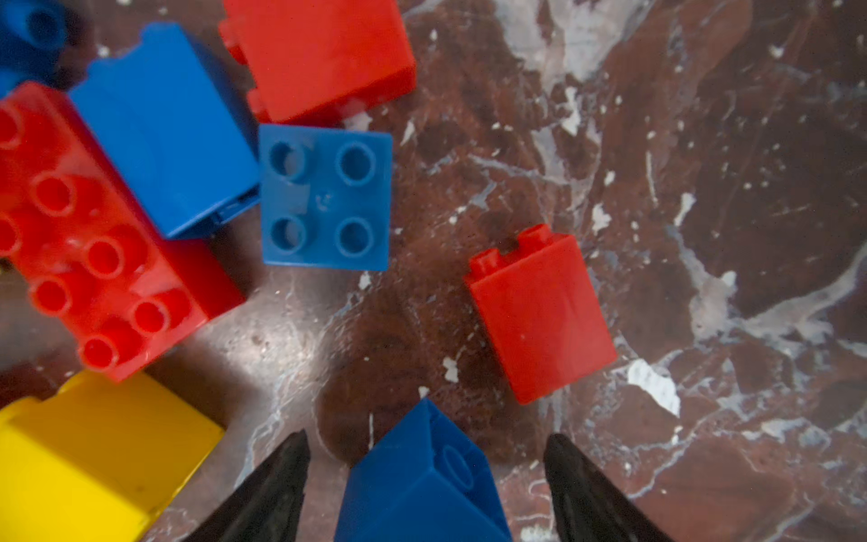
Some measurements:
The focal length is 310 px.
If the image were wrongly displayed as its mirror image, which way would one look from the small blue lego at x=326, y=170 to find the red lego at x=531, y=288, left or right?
Left
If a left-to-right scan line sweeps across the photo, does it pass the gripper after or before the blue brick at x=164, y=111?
After
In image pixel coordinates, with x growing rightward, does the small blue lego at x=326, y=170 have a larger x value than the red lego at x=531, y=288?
No
